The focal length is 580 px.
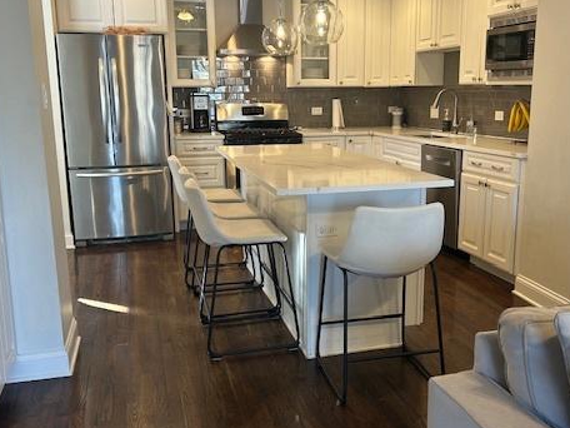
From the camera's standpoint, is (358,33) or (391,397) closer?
(391,397)

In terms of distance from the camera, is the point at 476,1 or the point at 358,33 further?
the point at 358,33

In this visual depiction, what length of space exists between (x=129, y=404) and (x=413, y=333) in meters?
1.52

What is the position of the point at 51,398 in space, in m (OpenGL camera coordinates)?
(-1.02, -0.81, -2.60)

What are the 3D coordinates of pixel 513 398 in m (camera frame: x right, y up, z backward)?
(0.47, -0.38, -1.17)

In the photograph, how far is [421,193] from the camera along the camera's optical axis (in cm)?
286

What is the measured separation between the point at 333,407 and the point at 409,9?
442 centimetres

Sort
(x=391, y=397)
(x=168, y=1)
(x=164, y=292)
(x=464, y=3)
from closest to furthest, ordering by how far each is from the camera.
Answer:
(x=391, y=397) → (x=164, y=292) → (x=464, y=3) → (x=168, y=1)

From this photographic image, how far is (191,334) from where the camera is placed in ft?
10.6

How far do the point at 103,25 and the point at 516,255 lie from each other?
3.99 m

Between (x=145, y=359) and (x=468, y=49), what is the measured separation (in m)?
3.45

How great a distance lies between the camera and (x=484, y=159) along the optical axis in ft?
13.4

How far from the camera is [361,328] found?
296 cm

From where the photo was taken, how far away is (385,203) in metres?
2.87

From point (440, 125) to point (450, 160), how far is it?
1.52 metres

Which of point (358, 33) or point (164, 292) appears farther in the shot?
point (358, 33)

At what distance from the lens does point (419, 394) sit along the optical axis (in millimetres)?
2553

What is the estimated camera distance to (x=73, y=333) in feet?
9.99

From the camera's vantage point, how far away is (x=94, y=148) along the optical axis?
5.10 metres

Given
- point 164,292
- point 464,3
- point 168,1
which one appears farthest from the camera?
point 168,1

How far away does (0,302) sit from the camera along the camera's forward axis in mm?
2507

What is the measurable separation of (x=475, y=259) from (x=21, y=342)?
3.19 metres

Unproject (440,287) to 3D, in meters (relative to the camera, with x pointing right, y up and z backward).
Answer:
(1.07, -0.50, -3.96)
